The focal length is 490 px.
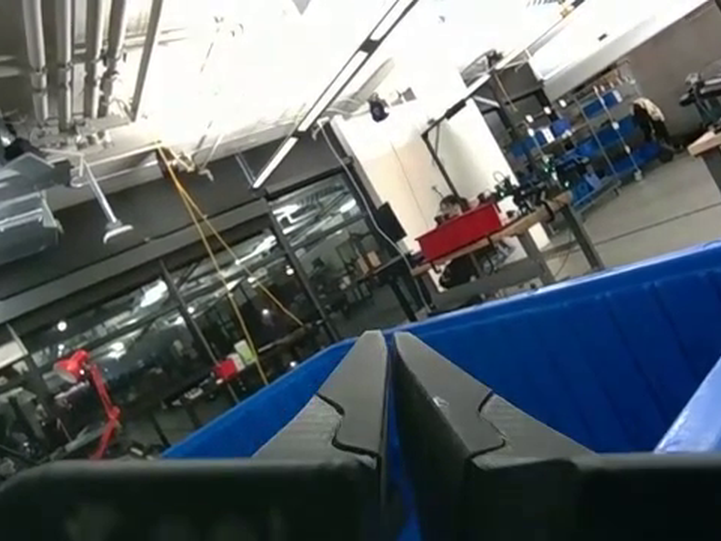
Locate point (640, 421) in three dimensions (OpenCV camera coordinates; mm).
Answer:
(185, 100, 326)

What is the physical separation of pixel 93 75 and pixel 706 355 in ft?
11.556

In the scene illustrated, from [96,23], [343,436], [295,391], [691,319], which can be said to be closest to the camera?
[343,436]

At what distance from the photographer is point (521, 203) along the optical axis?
364.4cm

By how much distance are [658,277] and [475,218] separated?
128.27 inches

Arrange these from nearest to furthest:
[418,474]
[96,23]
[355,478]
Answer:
[355,478] → [418,474] → [96,23]

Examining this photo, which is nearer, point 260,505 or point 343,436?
point 260,505

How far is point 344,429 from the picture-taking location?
0.063 meters

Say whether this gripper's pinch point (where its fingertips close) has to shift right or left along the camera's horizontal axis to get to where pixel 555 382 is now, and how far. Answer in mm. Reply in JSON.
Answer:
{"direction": "right", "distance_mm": 137}

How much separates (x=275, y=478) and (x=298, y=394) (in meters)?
0.634

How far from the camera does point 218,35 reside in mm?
3273

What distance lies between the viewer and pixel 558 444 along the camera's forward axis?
62mm

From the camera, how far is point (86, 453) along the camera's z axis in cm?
257.7

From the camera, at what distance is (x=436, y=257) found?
3613mm

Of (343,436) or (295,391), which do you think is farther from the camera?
(295,391)

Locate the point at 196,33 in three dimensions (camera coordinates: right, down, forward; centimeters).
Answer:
(-108.1, -155.3, 316.2)

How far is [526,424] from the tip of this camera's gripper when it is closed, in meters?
0.045

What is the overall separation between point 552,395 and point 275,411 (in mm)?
365

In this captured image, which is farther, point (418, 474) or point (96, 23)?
point (96, 23)

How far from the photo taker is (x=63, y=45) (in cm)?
263.5

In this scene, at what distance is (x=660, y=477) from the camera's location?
0.118 ft

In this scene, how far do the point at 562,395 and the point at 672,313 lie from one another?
0.111 metres

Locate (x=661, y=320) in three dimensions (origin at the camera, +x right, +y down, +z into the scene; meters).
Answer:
(0.180, 0.030, 0.294)

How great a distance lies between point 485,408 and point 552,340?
0.316 m

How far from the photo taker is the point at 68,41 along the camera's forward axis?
2.599 metres

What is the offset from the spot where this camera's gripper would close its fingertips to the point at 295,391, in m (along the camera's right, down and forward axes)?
(-0.095, 0.141, 0.535)

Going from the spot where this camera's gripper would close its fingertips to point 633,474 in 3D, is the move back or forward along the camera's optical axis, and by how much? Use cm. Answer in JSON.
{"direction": "back", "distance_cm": 7.4}
